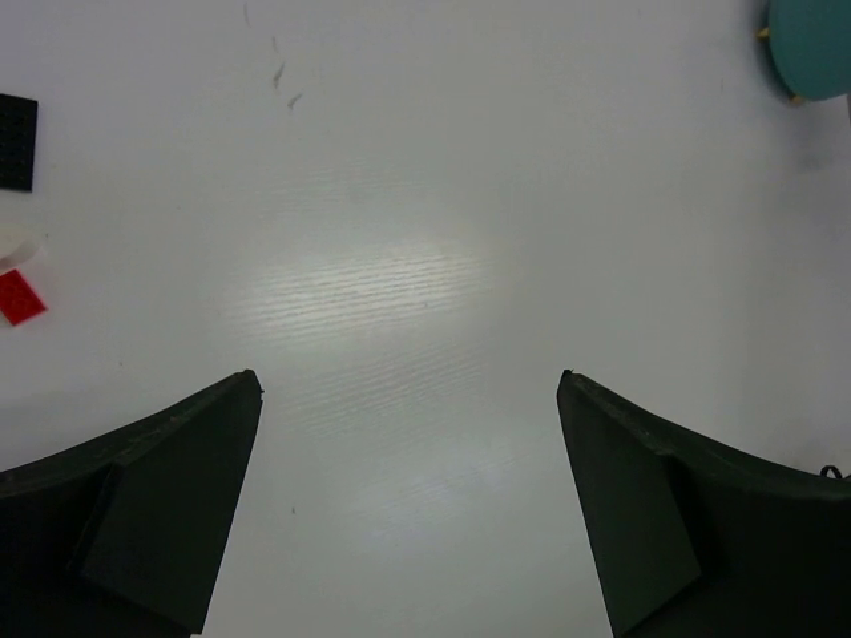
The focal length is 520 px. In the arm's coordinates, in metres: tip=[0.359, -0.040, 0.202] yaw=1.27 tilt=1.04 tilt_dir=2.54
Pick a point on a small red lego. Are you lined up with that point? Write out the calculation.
Small red lego: pixel (21, 305)
Spot straight below the gripper: (277, 378)
Gap right in the picture ≈ -0.129 m
Gap up in the picture ≈ 0.037 m
Picture right, in the arm's axes = (cos(yaw), sin(yaw)) = (cos(1.27), sin(1.27)) = (0.296, 0.955)
Picture up, in the arm's axes = (-sin(yaw), cos(yaw)) = (-0.955, 0.296)
Move = gap right × picture right + gap up × picture up = -0.129 × (0.296, 0.955) + 0.037 × (-0.955, 0.296) = (-0.074, -0.112) m
Goal = tip + move = (0.359, -0.040) + (-0.074, -0.112) = (0.285, -0.152) m
Distance to move = √((-0.074)² + (-0.112)²) = 0.134 m
Lined up (within 0.02 m)? 0.134 ≥ 0.02, so no
